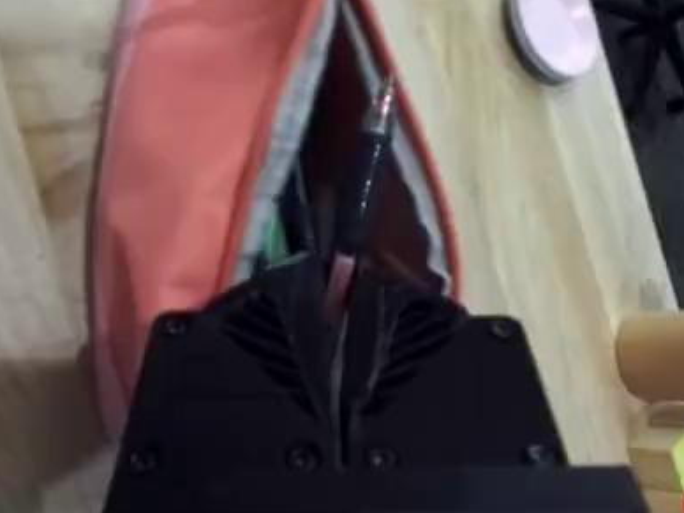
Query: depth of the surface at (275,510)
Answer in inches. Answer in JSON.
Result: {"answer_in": 4.4}
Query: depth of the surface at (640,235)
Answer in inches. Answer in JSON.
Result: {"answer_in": 18.4}
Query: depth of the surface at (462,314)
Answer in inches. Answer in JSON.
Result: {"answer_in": 6.6}
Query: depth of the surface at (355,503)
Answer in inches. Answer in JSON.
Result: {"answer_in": 4.4}
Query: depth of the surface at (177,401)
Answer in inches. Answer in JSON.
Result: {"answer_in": 5.6}
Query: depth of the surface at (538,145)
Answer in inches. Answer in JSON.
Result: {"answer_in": 16.3}
